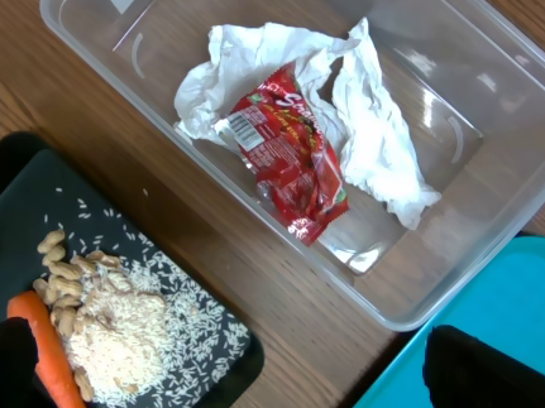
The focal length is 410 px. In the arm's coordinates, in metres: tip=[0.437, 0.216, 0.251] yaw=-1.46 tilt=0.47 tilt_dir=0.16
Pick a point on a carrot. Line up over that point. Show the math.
Carrot: at (25, 307)
Going straight down, the gripper lands at: (238, 240)
Error right in the picture ≈ -0.172 m
Error up in the picture ≈ -0.054 m
Picture right, in the arm's axes = (cos(yaw), sin(yaw)) = (cos(-1.46), sin(-1.46)) = (0.111, -0.994)
Picture up, in the arm's axes = (-sin(yaw), cos(yaw)) = (0.994, 0.111)
Move = error right × picture right + error up × picture up = -0.172 × (0.111, -0.994) + (-0.054) × (0.994, 0.111) = (-0.073, 0.165) m
Goal = tip + move = (0.437, 0.216) + (-0.073, 0.165) = (0.364, 0.381) m
Length of the move = √((-0.073)² + 0.165²) = 0.180 m
Lined up already (within 0.02 m)? 0.180 ≥ 0.02, so no
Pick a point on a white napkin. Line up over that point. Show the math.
White napkin: at (363, 125)
Going straight down, the gripper lands at: (238, 240)
Error right in the picture ≈ 0.096 m
Error up in the picture ≈ 0.092 m
Picture right, in the arm's axes = (cos(yaw), sin(yaw)) = (cos(-1.46), sin(-1.46)) = (0.111, -0.994)
Picture up, in the arm's axes = (-sin(yaw), cos(yaw)) = (0.994, 0.111)
Move = error right × picture right + error up × picture up = 0.096 × (0.111, -0.994) + 0.092 × (0.994, 0.111) = (0.102, -0.085) m
Goal = tip + move = (0.437, 0.216) + (0.102, -0.085) = (0.539, 0.131) m
Length of the move = √(0.102² + (-0.085)²) = 0.133 m
Lined up already (within 0.02 m)? 0.133 ≥ 0.02, so no
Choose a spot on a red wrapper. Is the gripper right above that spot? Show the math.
Red wrapper: at (271, 123)
Going straight down, the gripper lands at: (238, 240)
Error right in the picture ≈ 0.023 m
Error up in the picture ≈ 0.089 m
Picture right, in the arm's axes = (cos(yaw), sin(yaw)) = (cos(-1.46), sin(-1.46)) = (0.111, -0.994)
Picture up, in the arm's axes = (-sin(yaw), cos(yaw)) = (0.994, 0.111)
Move = error right × picture right + error up × picture up = 0.023 × (0.111, -0.994) + 0.089 × (0.994, 0.111) = (0.091, -0.013) m
Goal = tip + move = (0.437, 0.216) + (0.091, -0.013) = (0.528, 0.203) m
Length of the move = √(0.091² + (-0.013)²) = 0.092 m
Lined up (within 0.02 m)? 0.092 ≥ 0.02, so no
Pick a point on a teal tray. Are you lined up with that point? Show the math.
Teal tray: at (540, 306)
Going straight down, the gripper lands at: (238, 240)
Error right in the picture ≈ 0.247 m
Error up in the picture ≈ -0.052 m
Picture right, in the arm's axes = (cos(yaw), sin(yaw)) = (cos(-1.46), sin(-1.46)) = (0.111, -0.994)
Picture up, in the arm's axes = (-sin(yaw), cos(yaw)) = (0.994, 0.111)
Move = error right × picture right + error up × picture up = 0.247 × (0.111, -0.994) + (-0.052) × (0.994, 0.111) = (-0.024, -0.251) m
Goal = tip + move = (0.437, 0.216) + (-0.024, -0.251) = (0.413, -0.035) m
Length of the move = √((-0.024)² + (-0.251)²) = 0.252 m
Lined up (within 0.02 m)? 0.252 ≥ 0.02, so no
